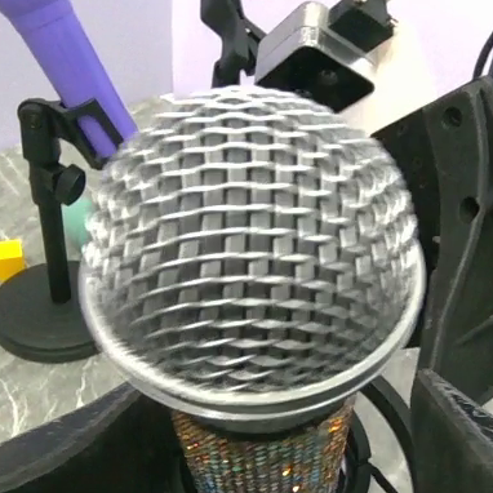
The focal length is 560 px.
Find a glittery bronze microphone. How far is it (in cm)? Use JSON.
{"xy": [252, 275], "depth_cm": 7.6}
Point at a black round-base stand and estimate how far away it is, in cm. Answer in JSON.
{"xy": [39, 327], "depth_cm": 45.0}
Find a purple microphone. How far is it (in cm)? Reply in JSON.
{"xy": [74, 66], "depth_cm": 33.8}
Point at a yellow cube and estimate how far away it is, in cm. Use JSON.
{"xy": [5, 251], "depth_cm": 49.2}
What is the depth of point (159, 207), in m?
0.077
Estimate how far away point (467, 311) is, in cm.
19.2
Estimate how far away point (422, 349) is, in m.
0.184
